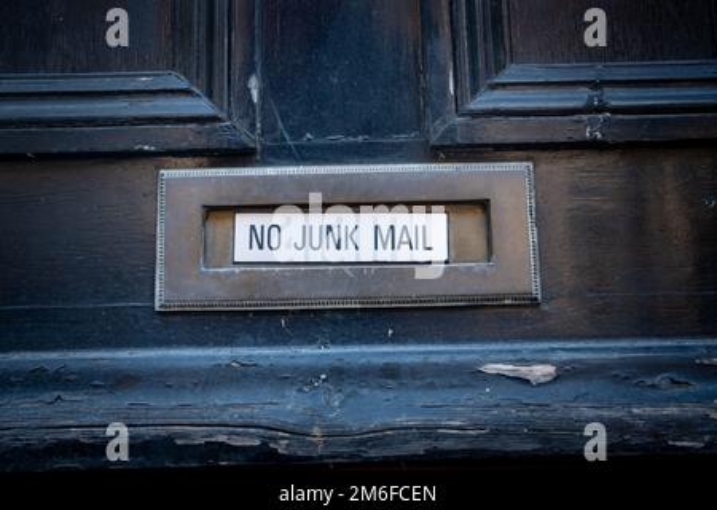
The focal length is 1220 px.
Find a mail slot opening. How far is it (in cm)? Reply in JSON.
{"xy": [346, 233], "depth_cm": 96.2}
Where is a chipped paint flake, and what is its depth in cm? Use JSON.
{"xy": [523, 372], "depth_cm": 93.9}
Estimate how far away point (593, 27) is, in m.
0.992
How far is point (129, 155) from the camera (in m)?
0.986
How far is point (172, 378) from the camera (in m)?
0.944
